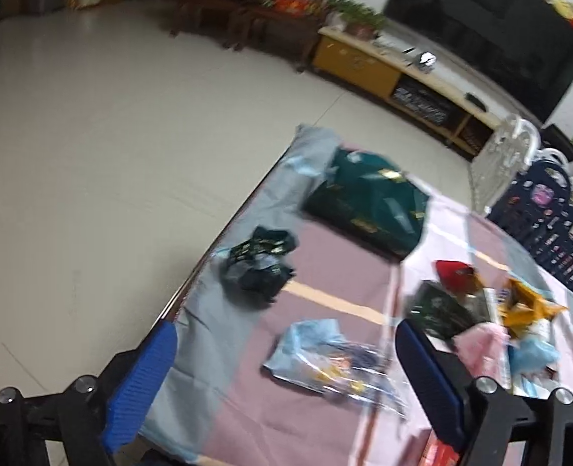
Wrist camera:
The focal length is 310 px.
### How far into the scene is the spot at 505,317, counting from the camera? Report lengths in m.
Roughly 0.321 m.

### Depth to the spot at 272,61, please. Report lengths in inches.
Depth: 84.1 in.

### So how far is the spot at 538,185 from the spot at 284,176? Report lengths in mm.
They're about 1499 mm apart.

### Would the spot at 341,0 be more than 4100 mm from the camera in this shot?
no

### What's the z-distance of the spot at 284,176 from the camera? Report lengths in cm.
It's about 44.2 cm away.

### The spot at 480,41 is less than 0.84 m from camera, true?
no

